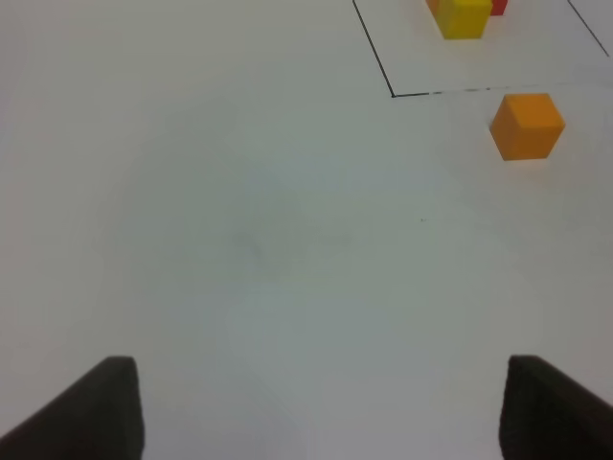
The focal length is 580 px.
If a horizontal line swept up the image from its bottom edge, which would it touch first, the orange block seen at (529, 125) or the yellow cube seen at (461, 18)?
the orange block
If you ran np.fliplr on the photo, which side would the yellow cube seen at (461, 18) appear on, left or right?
left
